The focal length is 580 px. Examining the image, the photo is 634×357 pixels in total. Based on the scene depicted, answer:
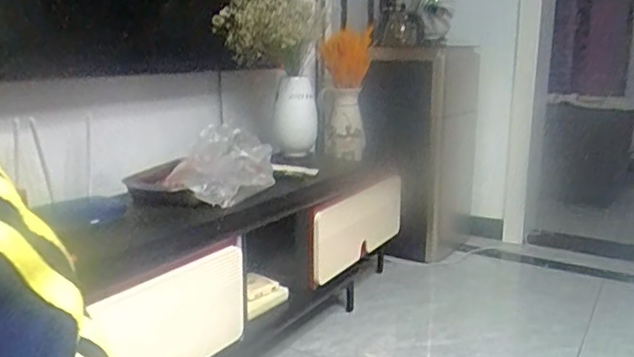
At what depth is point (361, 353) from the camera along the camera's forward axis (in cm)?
154.0

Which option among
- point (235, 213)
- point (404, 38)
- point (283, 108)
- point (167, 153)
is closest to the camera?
point (235, 213)

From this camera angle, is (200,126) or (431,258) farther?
(431,258)

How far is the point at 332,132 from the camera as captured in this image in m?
1.927

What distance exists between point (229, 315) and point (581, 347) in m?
0.967

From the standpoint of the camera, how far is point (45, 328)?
0.669 ft

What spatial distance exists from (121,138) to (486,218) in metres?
1.631

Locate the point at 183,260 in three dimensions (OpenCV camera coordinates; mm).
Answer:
(-270, 165, 1179)

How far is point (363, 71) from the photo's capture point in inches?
75.60

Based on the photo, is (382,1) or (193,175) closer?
(193,175)

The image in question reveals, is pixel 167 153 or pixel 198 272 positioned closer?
pixel 198 272

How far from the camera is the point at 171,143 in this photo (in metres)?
1.466

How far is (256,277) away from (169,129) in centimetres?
43.9

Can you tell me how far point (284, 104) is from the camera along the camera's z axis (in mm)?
1584

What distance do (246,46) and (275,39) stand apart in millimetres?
110

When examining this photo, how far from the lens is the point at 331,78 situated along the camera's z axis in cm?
189.0

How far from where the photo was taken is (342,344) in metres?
1.571

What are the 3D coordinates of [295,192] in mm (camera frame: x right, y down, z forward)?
(-54, 35, 1489)

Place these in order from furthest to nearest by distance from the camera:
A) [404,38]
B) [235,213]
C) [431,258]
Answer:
1. [431,258]
2. [404,38]
3. [235,213]

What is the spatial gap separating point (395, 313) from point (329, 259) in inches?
10.14

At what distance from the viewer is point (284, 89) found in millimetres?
1561

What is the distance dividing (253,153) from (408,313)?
82.0 cm

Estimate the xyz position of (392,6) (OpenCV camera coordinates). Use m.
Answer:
(0.260, -0.590, 2.001)
